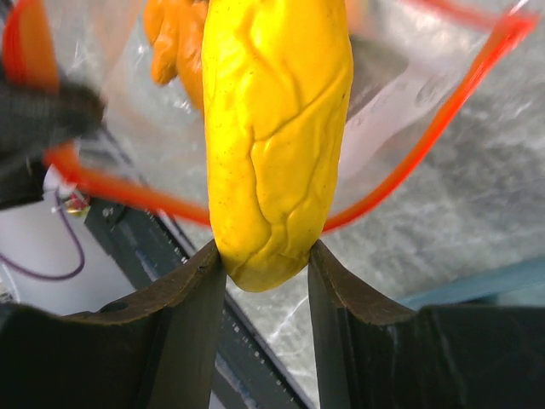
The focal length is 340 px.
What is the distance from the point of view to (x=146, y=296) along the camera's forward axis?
0.08 m

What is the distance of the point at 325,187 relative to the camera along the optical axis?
4.40 inches

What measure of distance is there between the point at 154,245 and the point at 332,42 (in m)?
0.41

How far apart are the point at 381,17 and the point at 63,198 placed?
49.9cm

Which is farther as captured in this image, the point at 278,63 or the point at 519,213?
the point at 519,213

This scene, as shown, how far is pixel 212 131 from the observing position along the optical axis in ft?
0.32

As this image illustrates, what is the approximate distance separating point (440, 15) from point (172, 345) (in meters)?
0.27

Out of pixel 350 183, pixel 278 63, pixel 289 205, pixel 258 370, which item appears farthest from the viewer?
pixel 258 370

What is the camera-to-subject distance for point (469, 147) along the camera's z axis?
0.24 metres

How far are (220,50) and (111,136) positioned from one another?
0.40 meters

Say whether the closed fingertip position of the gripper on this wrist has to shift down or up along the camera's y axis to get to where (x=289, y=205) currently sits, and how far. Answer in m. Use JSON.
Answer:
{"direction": "up", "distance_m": 0.017}

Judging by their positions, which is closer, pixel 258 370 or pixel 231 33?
pixel 231 33

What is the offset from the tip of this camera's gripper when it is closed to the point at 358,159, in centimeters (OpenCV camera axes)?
(7.4, -5.5, 13.6)

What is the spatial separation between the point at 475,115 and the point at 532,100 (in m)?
0.03

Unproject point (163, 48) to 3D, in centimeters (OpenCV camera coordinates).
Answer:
(-8.3, -11.0, 23.9)

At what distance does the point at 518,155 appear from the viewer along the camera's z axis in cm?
23.1

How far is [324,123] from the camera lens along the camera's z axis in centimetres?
9.7

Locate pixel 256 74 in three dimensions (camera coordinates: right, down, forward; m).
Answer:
(-0.006, -0.033, 0.085)

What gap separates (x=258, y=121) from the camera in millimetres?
91

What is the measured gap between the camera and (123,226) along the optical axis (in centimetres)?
45.8

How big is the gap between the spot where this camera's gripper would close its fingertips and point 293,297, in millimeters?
224

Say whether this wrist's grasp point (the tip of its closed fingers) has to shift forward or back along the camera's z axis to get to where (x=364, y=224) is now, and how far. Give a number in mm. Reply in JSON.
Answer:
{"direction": "forward", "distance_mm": 149}

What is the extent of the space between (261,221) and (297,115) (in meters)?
0.04

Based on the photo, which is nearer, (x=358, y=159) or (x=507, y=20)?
(x=507, y=20)

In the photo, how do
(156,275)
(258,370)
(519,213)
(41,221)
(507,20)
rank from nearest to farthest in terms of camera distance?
(507,20), (519,213), (258,370), (156,275), (41,221)

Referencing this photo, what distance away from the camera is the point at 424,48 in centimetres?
24.2

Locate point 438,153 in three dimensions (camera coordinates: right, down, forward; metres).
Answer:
(0.123, -0.037, 0.256)
